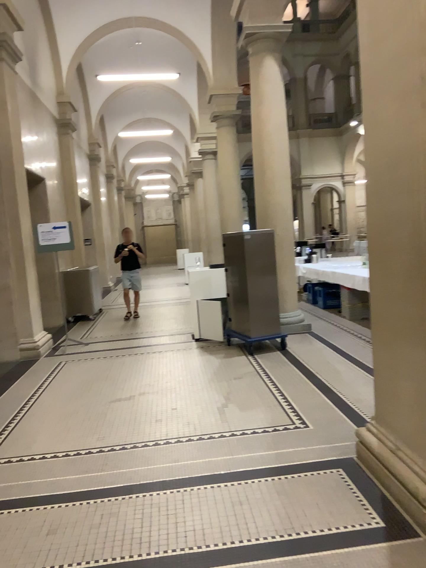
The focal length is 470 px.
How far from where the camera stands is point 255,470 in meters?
2.89

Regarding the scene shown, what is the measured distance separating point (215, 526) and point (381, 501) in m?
0.88

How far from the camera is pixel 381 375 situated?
2684 mm

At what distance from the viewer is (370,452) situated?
2.73 metres

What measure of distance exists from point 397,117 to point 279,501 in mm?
2058

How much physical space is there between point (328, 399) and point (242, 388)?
85 cm

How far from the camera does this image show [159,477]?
290 centimetres

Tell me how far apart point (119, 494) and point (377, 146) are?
2.42 metres

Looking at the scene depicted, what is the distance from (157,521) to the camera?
2.44m

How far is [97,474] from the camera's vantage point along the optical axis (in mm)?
2988

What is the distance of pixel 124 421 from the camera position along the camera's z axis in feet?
12.6

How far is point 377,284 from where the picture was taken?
2.65 meters

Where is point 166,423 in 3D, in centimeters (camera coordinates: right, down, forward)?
(-37, 111, 372)

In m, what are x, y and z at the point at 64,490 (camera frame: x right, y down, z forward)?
(-0.89, 1.24, 2.83)

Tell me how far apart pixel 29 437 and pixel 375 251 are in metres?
2.90

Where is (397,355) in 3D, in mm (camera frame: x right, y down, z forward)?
(960, 381, 2479)

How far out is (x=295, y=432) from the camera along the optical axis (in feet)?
11.1
